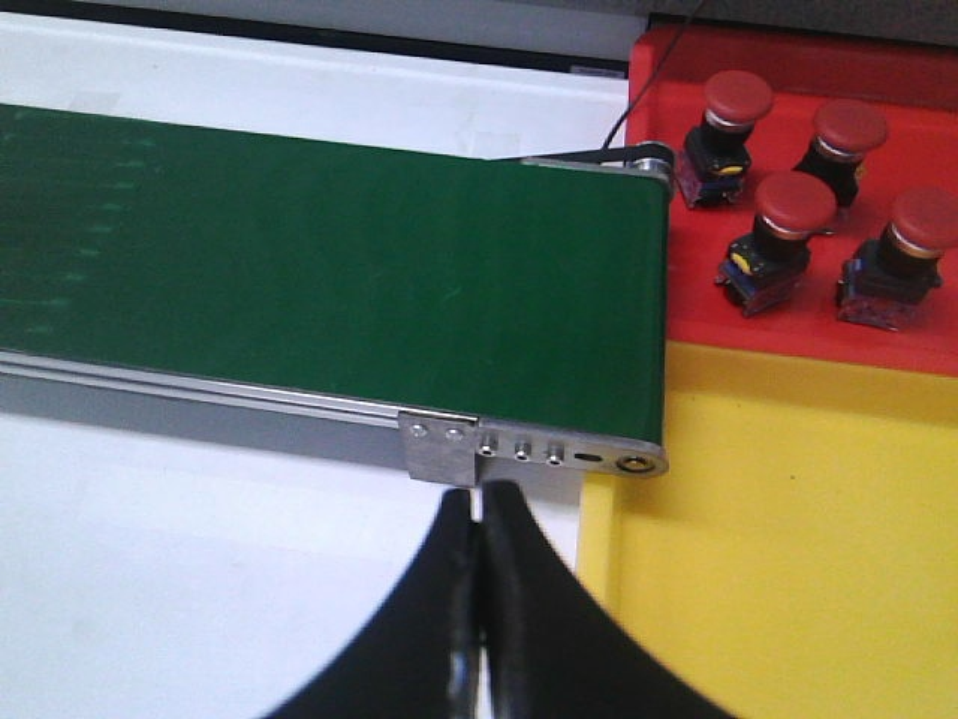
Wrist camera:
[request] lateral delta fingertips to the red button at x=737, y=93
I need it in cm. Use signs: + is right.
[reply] +14
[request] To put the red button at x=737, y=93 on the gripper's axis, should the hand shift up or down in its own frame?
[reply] up
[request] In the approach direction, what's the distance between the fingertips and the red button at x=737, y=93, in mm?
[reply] 324
